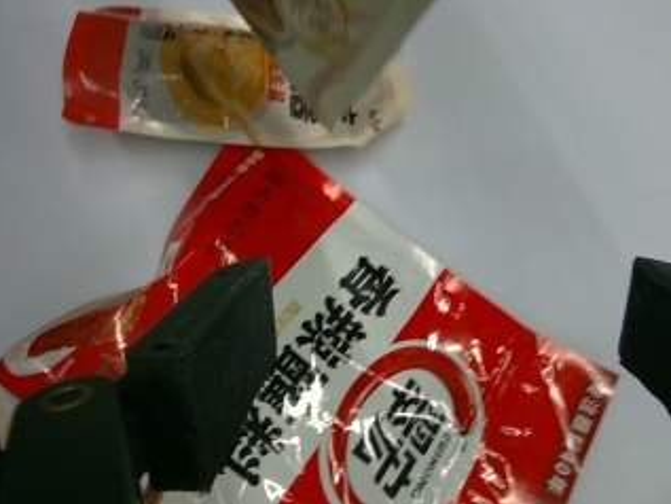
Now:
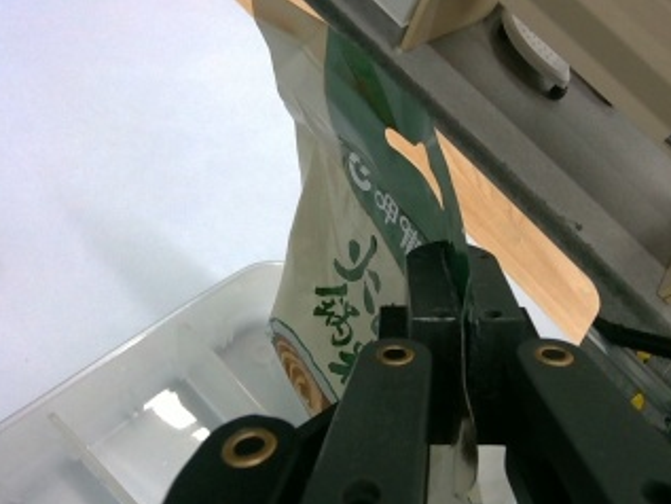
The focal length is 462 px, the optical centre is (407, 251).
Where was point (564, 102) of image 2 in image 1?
out of view
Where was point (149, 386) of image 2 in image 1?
out of view
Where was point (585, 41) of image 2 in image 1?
out of view
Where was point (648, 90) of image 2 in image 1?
out of view
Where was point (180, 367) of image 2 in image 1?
out of view
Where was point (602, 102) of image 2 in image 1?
out of view
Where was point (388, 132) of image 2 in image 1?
out of view
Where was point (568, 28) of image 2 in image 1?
out of view
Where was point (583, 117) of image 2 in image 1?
out of view
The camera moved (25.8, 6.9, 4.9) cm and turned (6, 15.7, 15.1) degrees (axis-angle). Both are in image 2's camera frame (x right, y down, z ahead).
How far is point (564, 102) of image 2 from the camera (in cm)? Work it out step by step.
Match in image 1: out of view, so can't triangulate
Depth by eye ~ 176.4 cm
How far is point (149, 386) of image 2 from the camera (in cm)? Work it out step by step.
Match in image 1: out of view, so can't triangulate
Depth by eye ~ 20.8 cm
